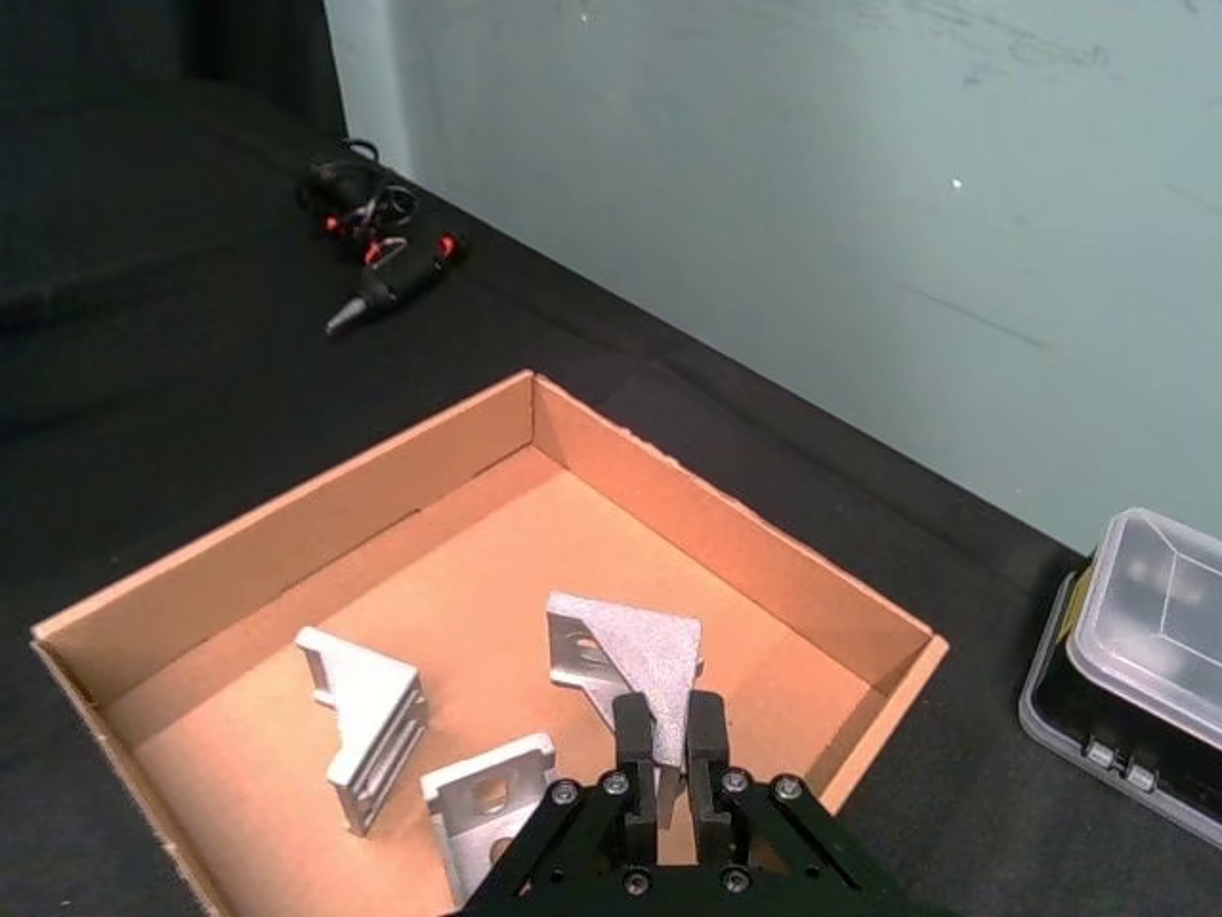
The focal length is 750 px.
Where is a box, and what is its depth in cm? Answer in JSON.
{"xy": [1121, 696], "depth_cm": 23.7}
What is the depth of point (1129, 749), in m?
0.24
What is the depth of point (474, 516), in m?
0.32
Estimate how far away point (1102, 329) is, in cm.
53.3
